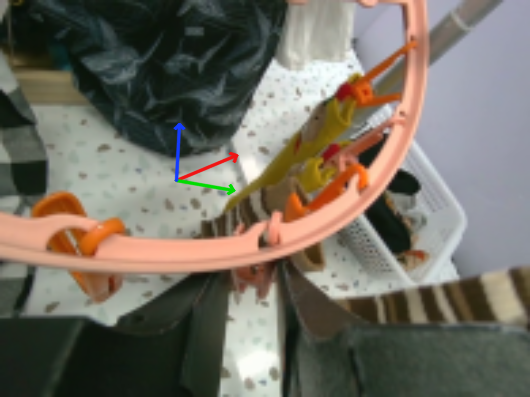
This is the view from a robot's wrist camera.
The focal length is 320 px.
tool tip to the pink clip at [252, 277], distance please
0.010 meters

